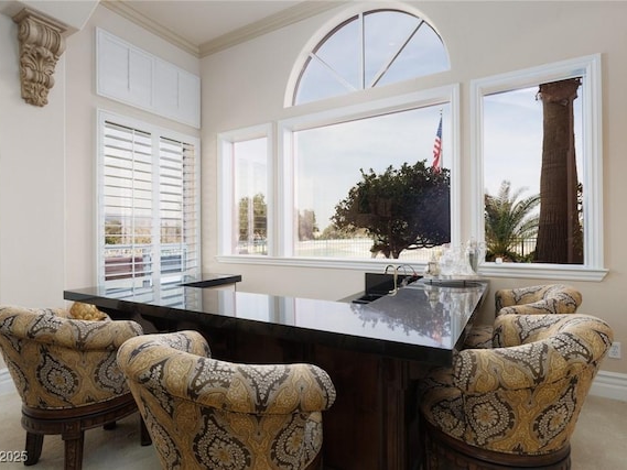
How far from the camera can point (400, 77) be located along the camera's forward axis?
12.1 ft

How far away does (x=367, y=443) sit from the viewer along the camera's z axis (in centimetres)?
151

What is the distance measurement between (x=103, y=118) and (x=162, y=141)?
0.74 m

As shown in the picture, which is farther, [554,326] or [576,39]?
[576,39]

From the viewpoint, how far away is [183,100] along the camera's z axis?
473 centimetres

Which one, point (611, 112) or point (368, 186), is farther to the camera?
point (368, 186)

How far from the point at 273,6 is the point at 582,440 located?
15.7 ft

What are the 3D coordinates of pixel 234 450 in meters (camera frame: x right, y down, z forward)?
(-0.22, 0.60, 1.01)

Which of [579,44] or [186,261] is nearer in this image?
[579,44]

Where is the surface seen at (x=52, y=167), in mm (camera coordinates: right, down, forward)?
(-2291, -590, 3213)

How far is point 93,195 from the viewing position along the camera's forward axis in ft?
12.4

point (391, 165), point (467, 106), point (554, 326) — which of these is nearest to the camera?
point (554, 326)

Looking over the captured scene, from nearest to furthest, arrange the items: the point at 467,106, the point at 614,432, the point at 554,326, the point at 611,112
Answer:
the point at 554,326 < the point at 614,432 < the point at 611,112 < the point at 467,106

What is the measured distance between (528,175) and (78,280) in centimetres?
439

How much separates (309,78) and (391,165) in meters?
1.49

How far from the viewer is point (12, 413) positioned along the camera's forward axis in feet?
8.27

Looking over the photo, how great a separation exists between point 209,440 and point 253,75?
173 inches

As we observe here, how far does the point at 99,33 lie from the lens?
3.81m

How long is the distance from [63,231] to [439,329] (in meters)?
3.37

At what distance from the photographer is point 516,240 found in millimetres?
3193

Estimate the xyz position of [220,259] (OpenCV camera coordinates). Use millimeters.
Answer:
(-1229, 323, 4838)

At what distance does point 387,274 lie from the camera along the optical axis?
3.48 meters

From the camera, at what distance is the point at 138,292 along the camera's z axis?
2.26 metres
